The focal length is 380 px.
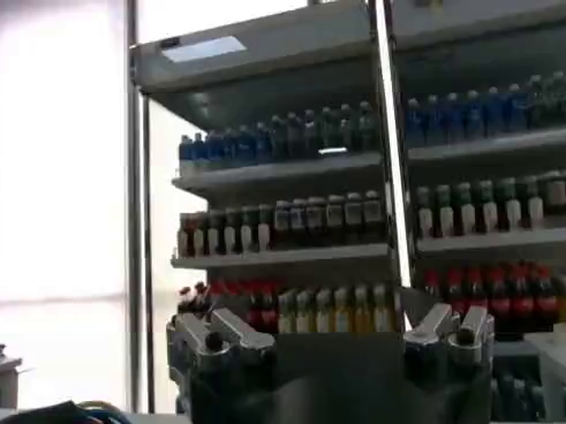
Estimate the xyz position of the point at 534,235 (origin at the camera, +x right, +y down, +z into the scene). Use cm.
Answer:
(83.7, 7.8, 119.3)

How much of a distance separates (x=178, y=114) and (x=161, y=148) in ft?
2.145

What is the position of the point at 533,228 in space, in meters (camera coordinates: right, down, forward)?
(0.853, 0.057, 1.222)

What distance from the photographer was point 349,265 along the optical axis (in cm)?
171.3

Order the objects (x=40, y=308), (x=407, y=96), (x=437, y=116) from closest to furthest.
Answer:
(x=437, y=116) → (x=407, y=96) → (x=40, y=308)

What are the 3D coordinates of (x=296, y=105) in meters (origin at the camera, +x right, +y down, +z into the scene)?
(0.067, -0.481, 1.739)

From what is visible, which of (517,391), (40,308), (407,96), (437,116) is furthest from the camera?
(40,308)

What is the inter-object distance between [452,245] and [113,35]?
253.3 centimetres

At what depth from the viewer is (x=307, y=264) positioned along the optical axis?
1754mm

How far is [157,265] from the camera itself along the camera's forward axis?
234.1cm

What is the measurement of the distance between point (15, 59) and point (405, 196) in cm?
302.8

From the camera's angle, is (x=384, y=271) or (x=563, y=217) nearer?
(x=563, y=217)

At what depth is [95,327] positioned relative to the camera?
2.461m

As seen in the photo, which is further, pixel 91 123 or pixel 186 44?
pixel 91 123

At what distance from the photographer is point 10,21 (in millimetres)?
2951

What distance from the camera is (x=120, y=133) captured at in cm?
254.3

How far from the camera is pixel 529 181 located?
124.6 cm

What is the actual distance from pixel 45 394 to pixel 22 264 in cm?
86.1

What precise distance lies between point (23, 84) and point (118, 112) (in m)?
0.847

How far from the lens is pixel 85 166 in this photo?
8.549 ft

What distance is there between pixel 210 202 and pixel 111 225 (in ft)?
2.860

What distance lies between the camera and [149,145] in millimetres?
2459

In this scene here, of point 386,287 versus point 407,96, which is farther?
point 407,96
